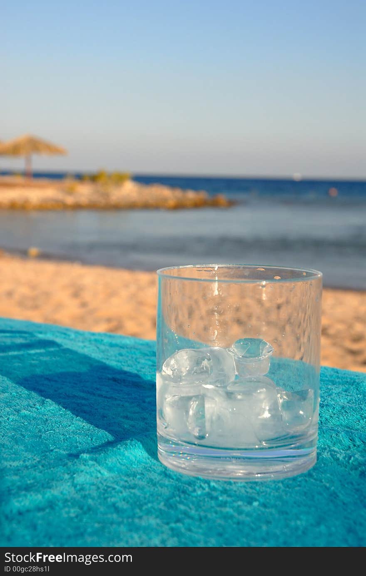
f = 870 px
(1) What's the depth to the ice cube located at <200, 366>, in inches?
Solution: 16.1 in
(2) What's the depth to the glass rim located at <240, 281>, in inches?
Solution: 15.9 in
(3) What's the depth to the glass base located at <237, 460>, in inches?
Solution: 15.6 in
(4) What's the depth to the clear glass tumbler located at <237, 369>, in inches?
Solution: 16.5 in
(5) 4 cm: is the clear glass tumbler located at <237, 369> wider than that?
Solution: yes
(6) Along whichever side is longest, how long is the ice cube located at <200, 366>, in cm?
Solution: 3.4 cm
